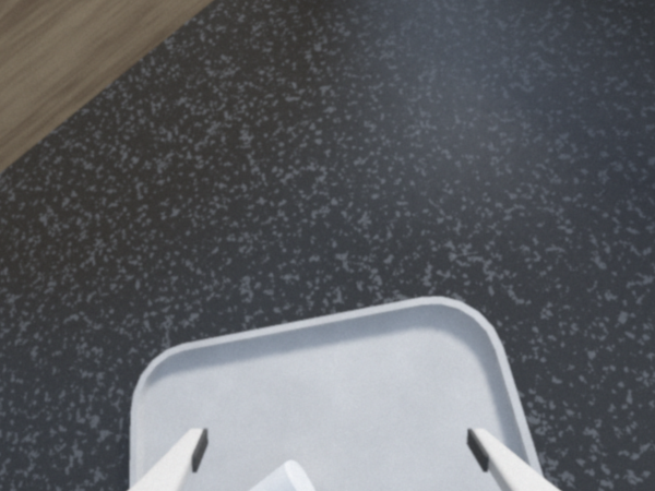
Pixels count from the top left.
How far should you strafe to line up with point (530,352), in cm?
12.0 cm to the right.
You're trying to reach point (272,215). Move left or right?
Left.
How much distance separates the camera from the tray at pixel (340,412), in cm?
About 25.7 cm.
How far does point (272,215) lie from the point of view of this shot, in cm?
About 31.7 cm.
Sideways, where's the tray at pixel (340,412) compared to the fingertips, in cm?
0.7 cm to the right.
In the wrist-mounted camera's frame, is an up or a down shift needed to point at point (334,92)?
Up.
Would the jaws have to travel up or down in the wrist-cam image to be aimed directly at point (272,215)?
Up.
